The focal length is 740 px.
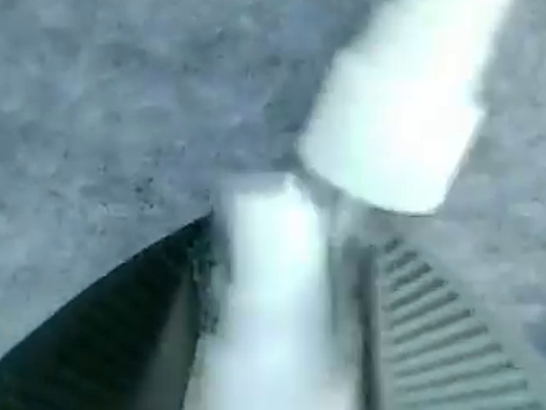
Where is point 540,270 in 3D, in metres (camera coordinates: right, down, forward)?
(0.046, 0.011, 0.131)

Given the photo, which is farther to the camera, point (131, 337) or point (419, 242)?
point (419, 242)

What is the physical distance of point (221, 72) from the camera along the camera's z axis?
0.117m

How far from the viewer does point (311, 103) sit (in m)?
0.119

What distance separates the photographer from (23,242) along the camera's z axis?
12.8 centimetres

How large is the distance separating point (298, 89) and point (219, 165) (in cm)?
1.8

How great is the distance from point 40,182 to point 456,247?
7.2 centimetres

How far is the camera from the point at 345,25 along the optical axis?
115mm

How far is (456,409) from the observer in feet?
0.291

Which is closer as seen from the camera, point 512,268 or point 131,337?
point 131,337

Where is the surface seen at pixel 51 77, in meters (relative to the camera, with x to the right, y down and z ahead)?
(-0.036, -0.021, 0.117)

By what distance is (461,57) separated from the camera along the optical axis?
0.100 metres

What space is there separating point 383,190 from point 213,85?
0.109 feet

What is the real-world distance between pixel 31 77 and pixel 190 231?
3.7 centimetres

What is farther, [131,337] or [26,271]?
[26,271]

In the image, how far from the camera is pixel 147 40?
115 mm

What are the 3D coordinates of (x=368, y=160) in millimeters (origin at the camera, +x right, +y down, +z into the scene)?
(13, -6, 104)

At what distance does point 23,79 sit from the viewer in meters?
0.118

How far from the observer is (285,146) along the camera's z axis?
0.400 ft

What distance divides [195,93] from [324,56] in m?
0.022
